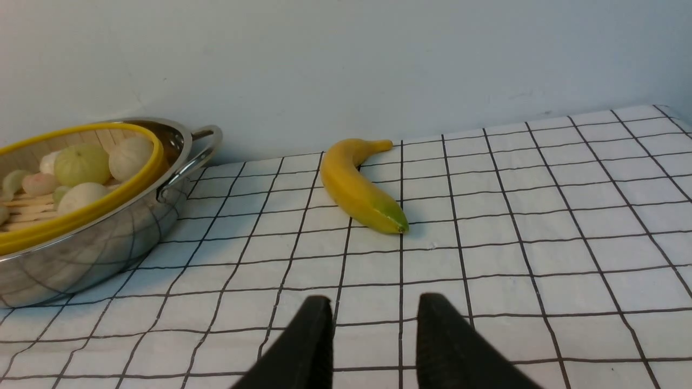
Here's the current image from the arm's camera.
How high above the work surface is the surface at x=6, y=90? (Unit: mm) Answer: Approx. 131 mm
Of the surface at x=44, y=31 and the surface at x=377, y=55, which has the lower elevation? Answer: The surface at x=377, y=55
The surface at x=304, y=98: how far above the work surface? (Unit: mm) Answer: Approx. 68 mm
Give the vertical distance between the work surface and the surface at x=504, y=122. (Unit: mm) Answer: Approx. 0 mm
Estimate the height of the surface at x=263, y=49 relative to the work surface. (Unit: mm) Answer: Approx. 128 mm
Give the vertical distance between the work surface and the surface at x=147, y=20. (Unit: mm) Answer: Approx. 176 mm
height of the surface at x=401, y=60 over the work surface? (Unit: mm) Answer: Approx. 94 mm
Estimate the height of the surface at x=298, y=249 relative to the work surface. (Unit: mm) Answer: Approx. 0 mm
